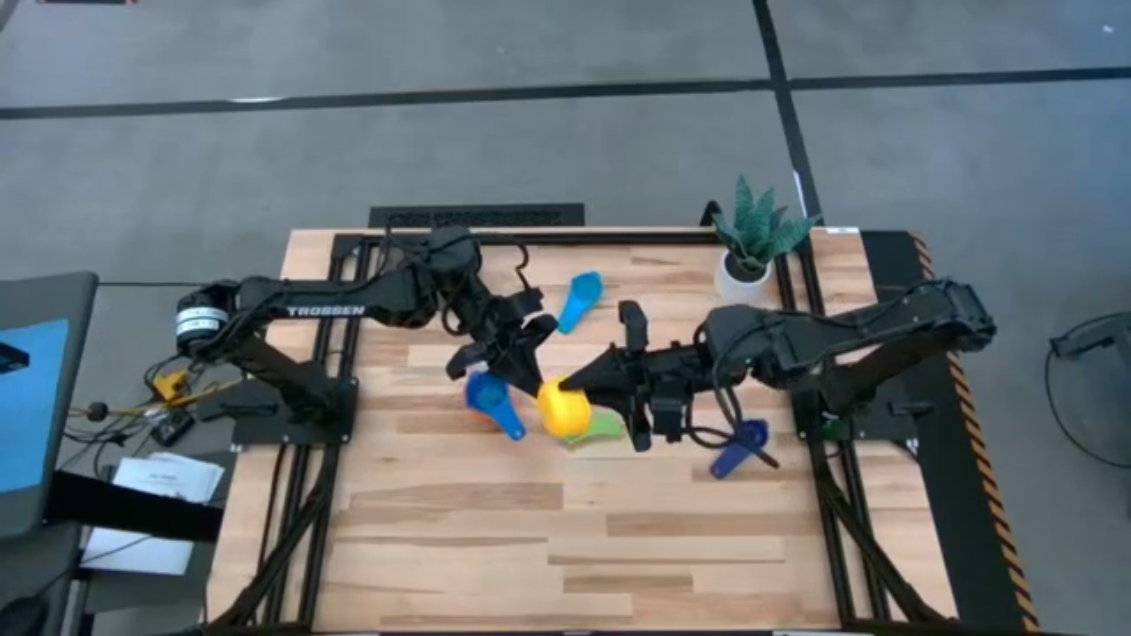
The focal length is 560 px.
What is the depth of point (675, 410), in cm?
56.3
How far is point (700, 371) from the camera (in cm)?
61.8
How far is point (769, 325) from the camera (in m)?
0.560
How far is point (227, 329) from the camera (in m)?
0.654
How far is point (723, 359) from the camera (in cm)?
57.3
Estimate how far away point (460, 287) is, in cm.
71.2
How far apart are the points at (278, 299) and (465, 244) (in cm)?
23.0
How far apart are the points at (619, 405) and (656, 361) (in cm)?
6.4
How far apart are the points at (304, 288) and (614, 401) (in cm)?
39.9
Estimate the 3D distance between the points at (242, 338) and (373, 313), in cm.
15.3
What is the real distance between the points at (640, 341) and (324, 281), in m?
0.405
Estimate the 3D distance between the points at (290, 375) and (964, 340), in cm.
89.8
